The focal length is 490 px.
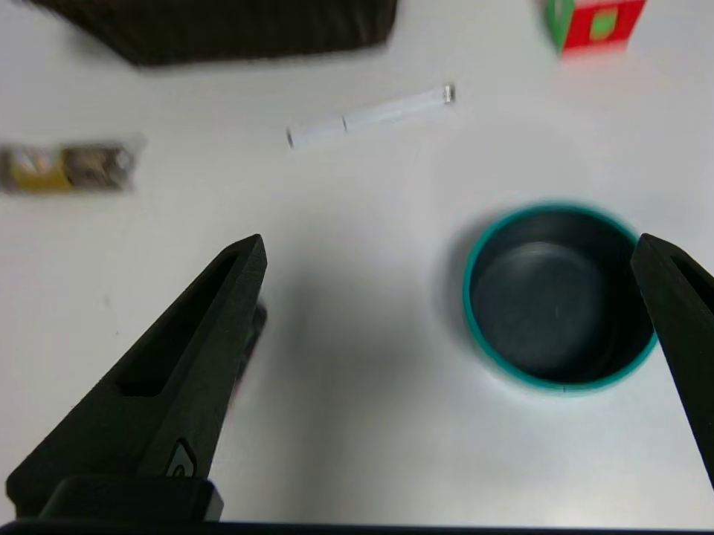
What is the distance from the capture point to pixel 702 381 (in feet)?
0.287

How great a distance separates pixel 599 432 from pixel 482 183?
19.6 cm

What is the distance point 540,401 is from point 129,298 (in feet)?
1.005

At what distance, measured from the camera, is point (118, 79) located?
18.12 inches

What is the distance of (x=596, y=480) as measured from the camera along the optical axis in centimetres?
28.7

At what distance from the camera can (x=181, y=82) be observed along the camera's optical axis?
1.472 ft

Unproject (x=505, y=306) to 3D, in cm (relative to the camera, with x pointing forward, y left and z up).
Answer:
(33.4, -10.6, -2.8)

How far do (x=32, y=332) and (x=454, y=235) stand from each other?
1.056 feet

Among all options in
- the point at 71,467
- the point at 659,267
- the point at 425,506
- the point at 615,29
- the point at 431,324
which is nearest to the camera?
the point at 71,467

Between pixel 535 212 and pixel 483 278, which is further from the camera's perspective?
pixel 483 278

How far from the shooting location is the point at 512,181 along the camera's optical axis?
367mm

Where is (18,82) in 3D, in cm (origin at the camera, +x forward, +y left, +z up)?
(47.7, 30.8, 16.9)

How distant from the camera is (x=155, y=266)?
0.387 m

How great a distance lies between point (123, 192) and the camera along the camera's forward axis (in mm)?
415

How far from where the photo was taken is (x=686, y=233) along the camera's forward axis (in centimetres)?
33.2

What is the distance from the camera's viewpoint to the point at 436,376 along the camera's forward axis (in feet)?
1.068

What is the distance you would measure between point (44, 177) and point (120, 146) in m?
0.060

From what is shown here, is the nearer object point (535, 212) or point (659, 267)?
point (659, 267)

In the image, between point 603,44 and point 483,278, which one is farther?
point 603,44

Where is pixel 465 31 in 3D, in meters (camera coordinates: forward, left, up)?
(0.425, -0.097, 0.210)

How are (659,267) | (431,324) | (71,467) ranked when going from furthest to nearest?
1. (431,324)
2. (659,267)
3. (71,467)

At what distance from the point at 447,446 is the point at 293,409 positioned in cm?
10.6

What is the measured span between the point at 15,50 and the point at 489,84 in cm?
44.5
